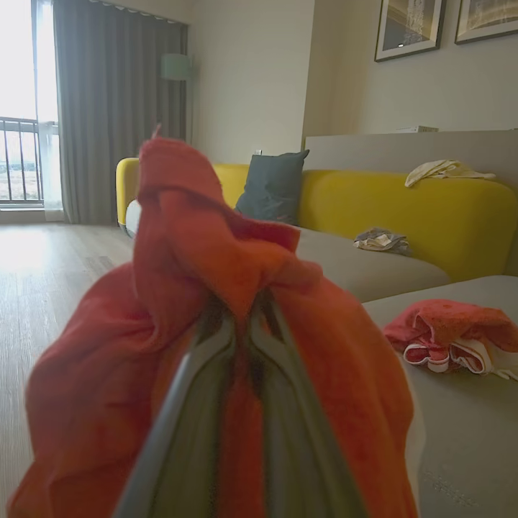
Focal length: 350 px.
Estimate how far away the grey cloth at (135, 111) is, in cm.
337.1
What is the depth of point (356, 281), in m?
1.029
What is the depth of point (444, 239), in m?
1.305
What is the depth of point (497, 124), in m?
1.664
